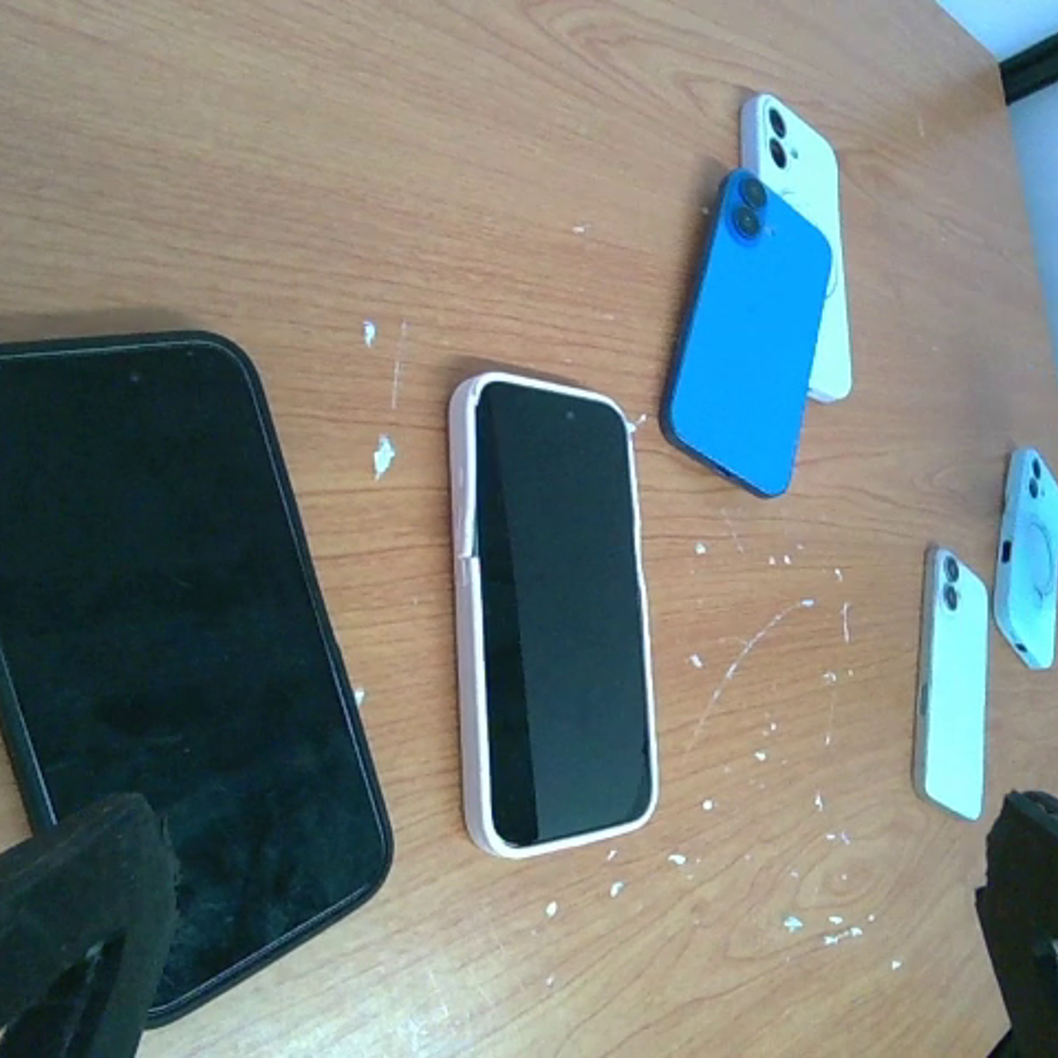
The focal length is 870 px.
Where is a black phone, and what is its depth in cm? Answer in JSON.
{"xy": [139, 660], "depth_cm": 19.2}
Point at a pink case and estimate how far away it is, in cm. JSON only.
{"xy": [552, 607], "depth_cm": 27.9}
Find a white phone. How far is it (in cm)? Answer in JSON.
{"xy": [803, 157], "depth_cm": 44.8}
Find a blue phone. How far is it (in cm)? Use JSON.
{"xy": [752, 331], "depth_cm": 38.0}
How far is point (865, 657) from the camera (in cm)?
43.7
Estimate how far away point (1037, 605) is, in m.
0.587
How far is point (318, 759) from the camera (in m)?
0.217
